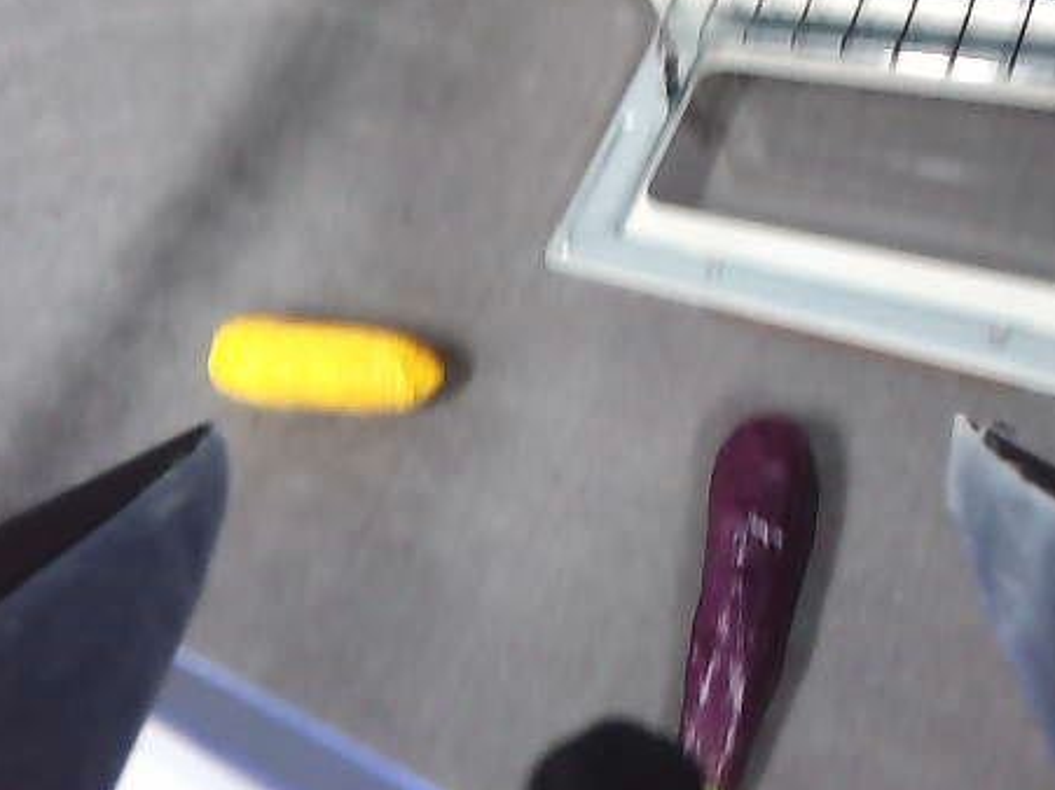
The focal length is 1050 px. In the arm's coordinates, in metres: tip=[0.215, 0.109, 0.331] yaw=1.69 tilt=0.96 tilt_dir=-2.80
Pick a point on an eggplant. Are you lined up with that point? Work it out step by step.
Eggplant: pixel (749, 587)
Spot straight below the gripper: (856, 754)
Offset right in the image ≈ -0.030 m
Offset up in the image ≈ 0.053 m
Image right, in the arm's axes = (cos(yaw), sin(yaw)) = (cos(1.69), sin(1.69)) = (-0.119, 0.993)
Image up, in the arm's axes = (-sin(yaw), cos(yaw)) = (-0.993, -0.119)
Move = offset right × image right + offset up × image up = -0.030 × (-0.119, 0.993) + 0.053 × (-0.993, -0.119) = (-0.049, -0.036) m
Goal = tip + move = (0.215, 0.109) + (-0.049, -0.036) = (0.166, 0.073) m
Distance to move = √((-0.049)² + (-0.036)²) = 0.061 m
Lined up (within 0.02 m)? 0.061 ≥ 0.02, so no
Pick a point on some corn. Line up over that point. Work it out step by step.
Corn: pixel (323, 365)
Spot straight below the gripper: (856, 754)
Offset right in the image ≈ -0.228 m
Offset up in the image ≈ 0.170 m
Image right, in the arm's axes = (cos(yaw), sin(yaw)) = (cos(1.69), sin(1.69)) = (-0.119, 0.993)
Image up, in the arm's axes = (-sin(yaw), cos(yaw)) = (-0.993, -0.119)
Move = offset right × image right + offset up × image up = -0.228 × (-0.119, 0.993) + 0.170 × (-0.993, -0.119) = (-0.142, -0.247) m
Goal = tip + move = (0.215, 0.109) + (-0.142, -0.247) = (0.073, -0.138) m
Distance to move = √((-0.142)² + (-0.247)²) = 0.285 m
Lined up before the move (within 0.02 m)? 0.285 ≥ 0.02, so no
